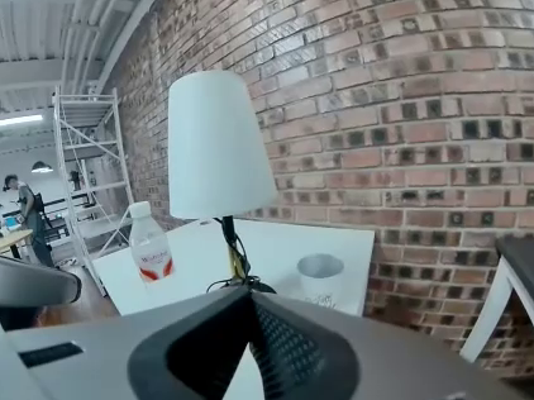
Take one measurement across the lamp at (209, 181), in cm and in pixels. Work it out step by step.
Real size: about 13.0 cm
Edge pixels: (170, 181), (273, 181)
Size in pixels = 273 - 170 = 103 px
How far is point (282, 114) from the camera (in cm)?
64.1
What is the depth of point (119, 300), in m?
0.37
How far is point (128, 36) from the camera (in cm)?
133.6
